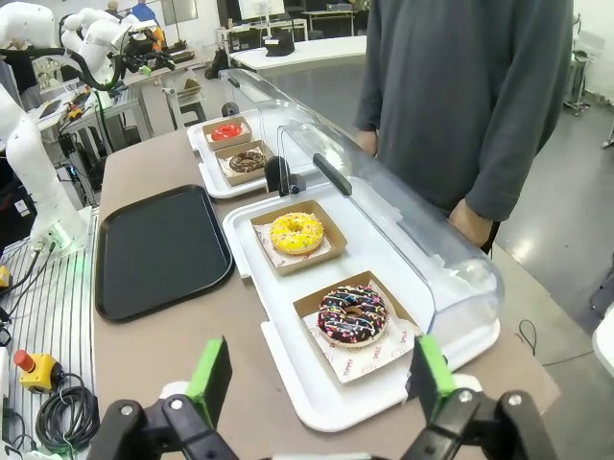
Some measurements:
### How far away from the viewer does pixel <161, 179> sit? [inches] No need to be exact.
33 inches.

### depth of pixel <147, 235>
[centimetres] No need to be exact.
67 centimetres.

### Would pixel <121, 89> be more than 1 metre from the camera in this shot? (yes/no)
Yes.

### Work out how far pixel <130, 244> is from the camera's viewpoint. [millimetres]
652 millimetres.

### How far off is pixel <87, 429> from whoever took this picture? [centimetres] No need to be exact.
46 centimetres.

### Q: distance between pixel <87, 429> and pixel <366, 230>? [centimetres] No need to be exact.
64 centimetres.

